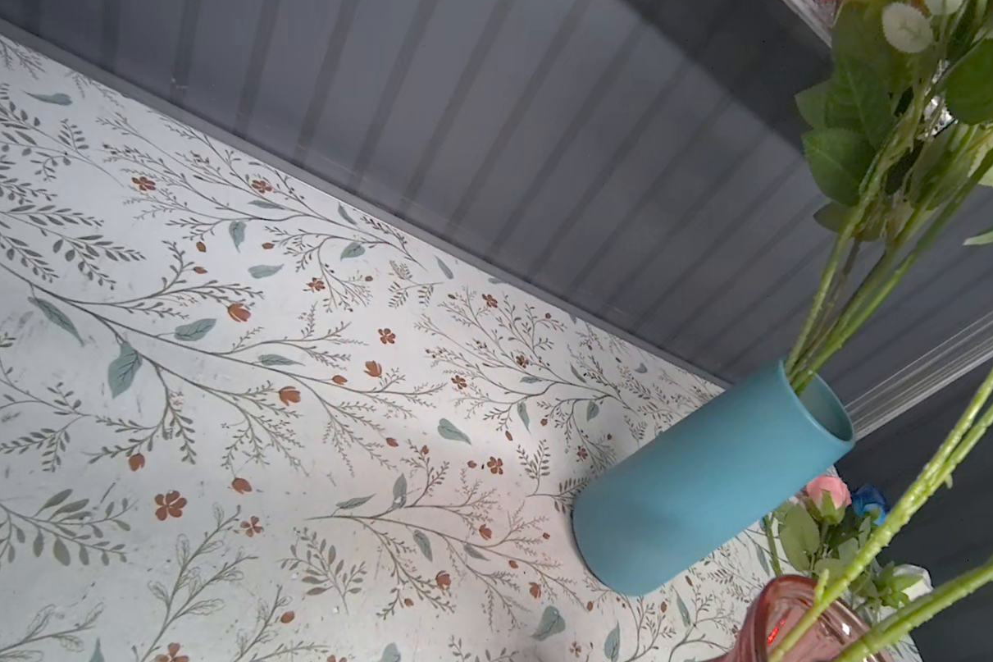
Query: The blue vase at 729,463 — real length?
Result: 221 mm.
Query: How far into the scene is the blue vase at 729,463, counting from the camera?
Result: 372 mm.
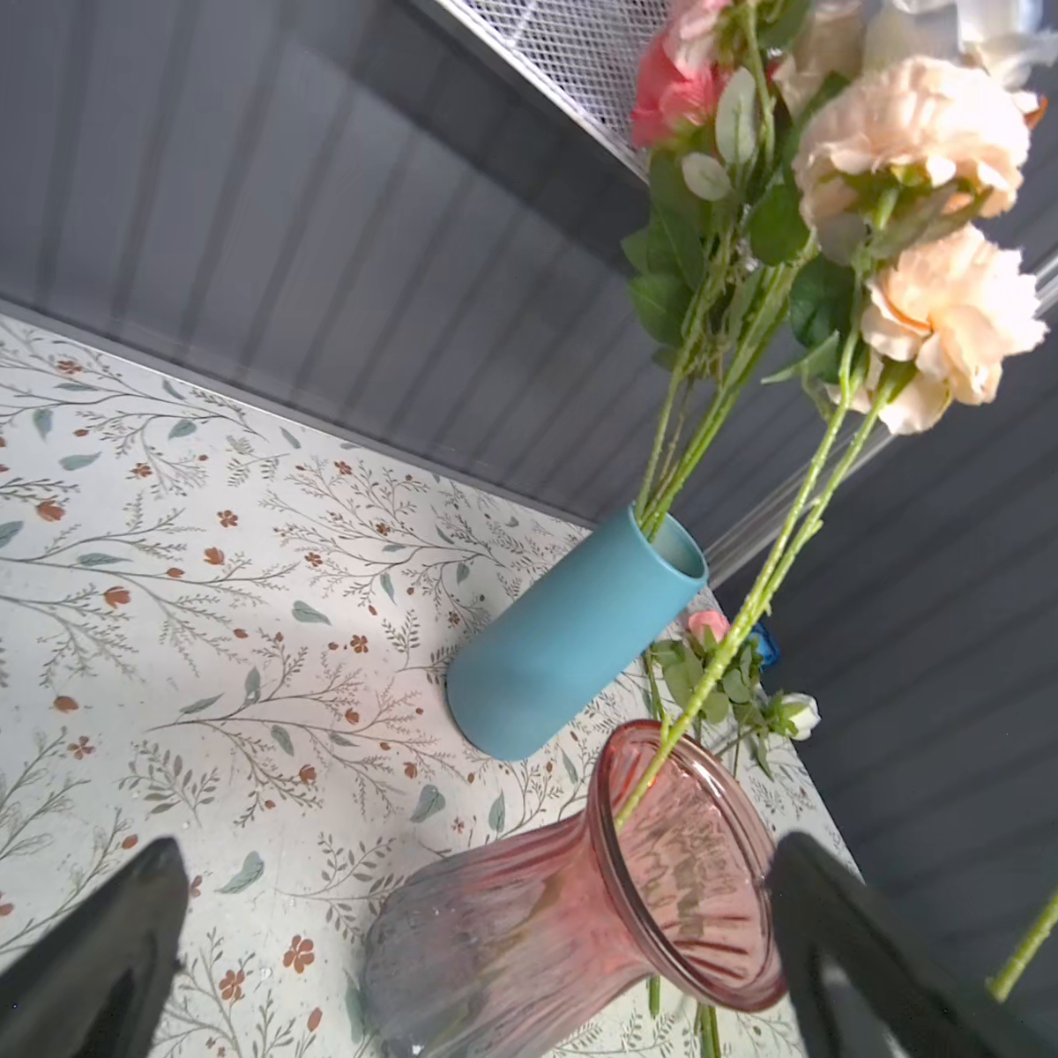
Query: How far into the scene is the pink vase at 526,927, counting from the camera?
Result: 260 mm.
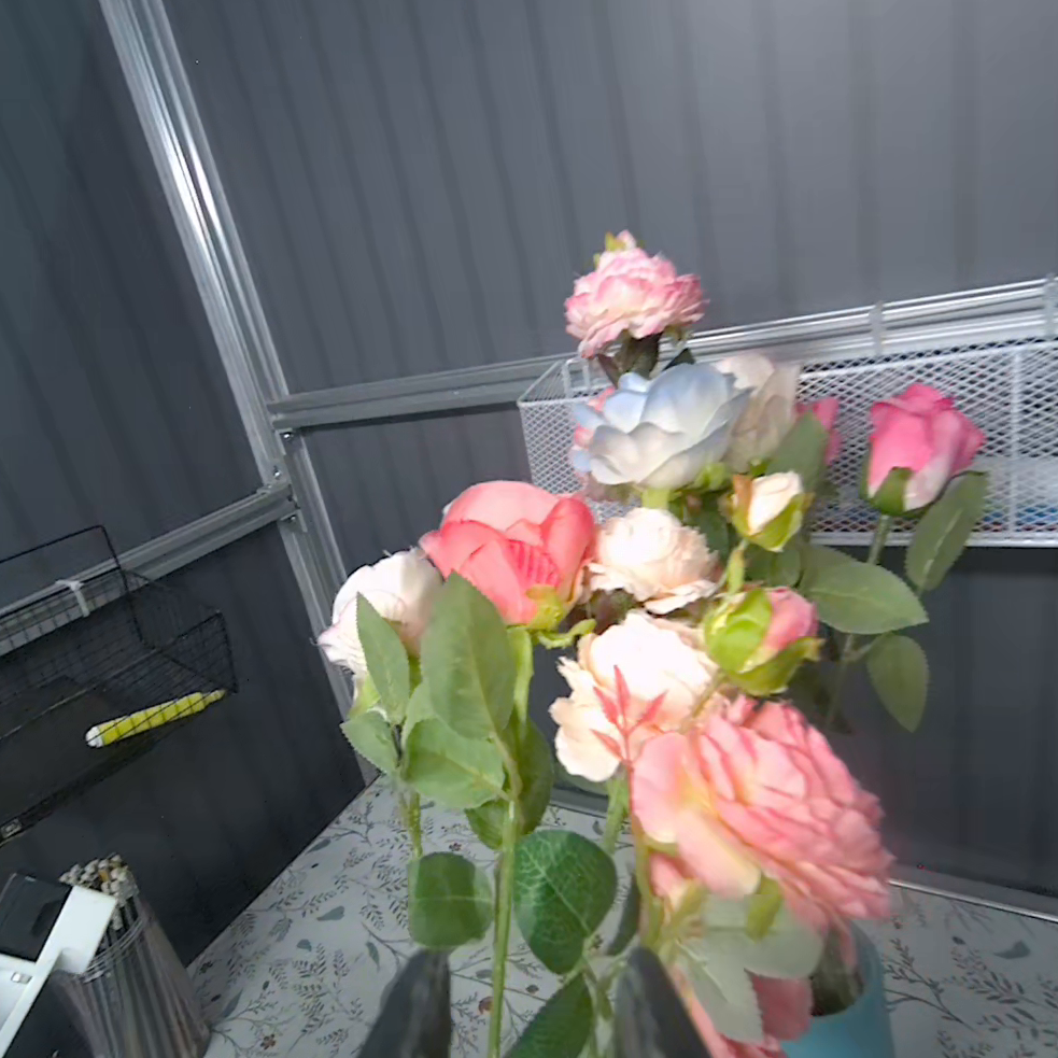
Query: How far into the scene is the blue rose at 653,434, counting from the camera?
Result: 318 mm.
